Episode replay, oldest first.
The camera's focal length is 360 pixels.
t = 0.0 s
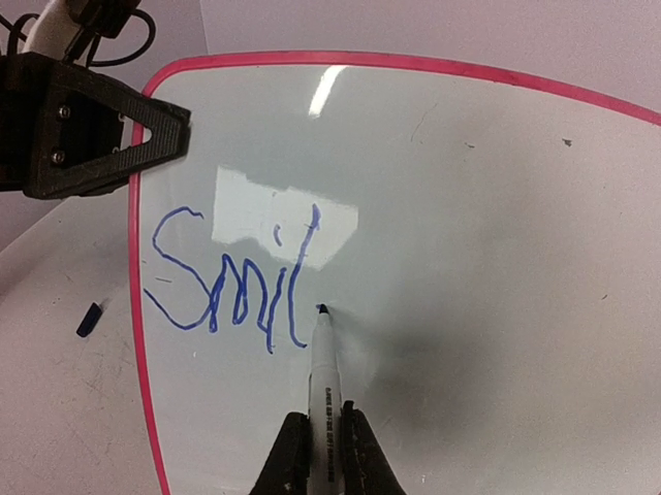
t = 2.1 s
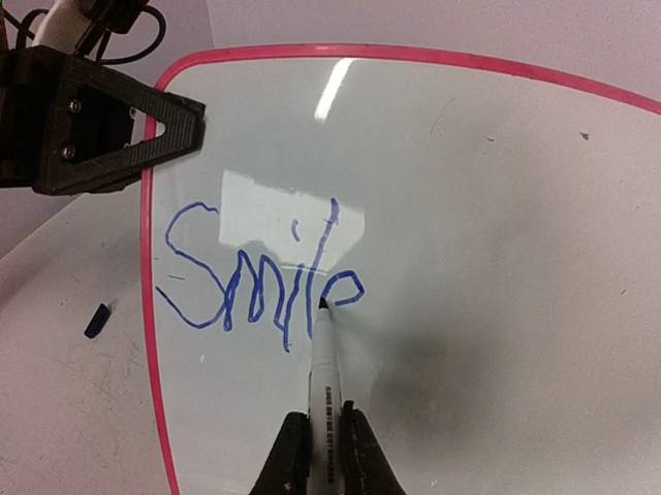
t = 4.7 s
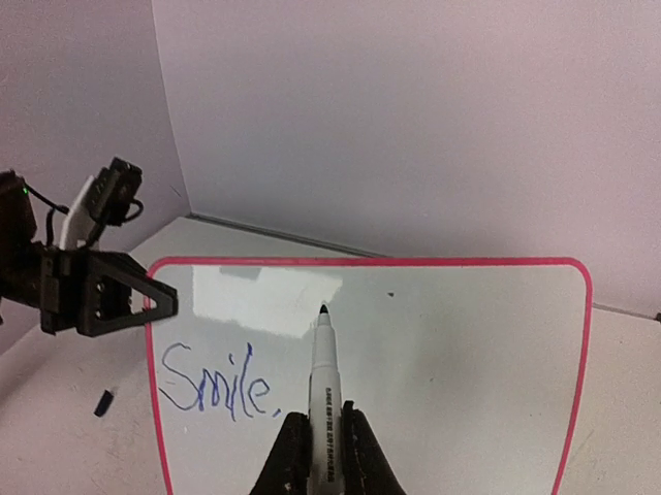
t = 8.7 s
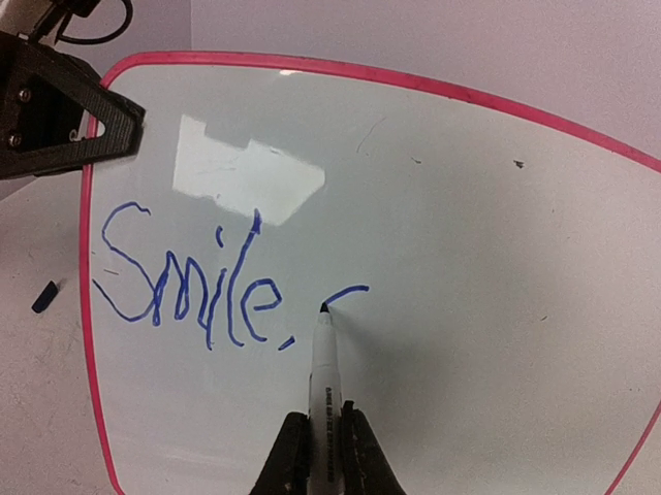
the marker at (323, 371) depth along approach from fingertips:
1.8 centimetres.
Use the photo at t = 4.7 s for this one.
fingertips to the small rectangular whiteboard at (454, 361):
15.0 centimetres.
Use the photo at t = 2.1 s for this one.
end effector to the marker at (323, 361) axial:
2.2 centimetres.
